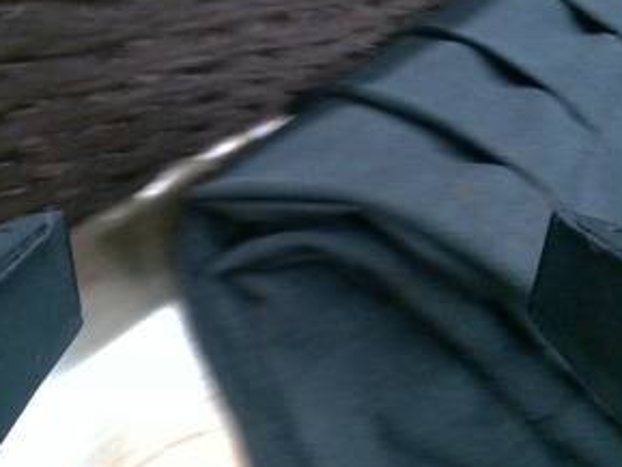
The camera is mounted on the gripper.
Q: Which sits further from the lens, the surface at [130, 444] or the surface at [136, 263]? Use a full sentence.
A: In terms of distance to the camera, between the surface at [136, 263] and the surface at [130, 444] the larger belongs to the surface at [136, 263].
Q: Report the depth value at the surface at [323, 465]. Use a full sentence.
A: The depth of the surface at [323, 465] is 12.9 cm.
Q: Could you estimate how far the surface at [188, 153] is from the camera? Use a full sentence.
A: The camera's distance to the surface at [188, 153] comes out to 15.5 cm.
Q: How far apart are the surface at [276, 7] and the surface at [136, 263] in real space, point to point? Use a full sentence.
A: The Euclidean distance from the surface at [276, 7] to the surface at [136, 263] measures 8.7 cm.
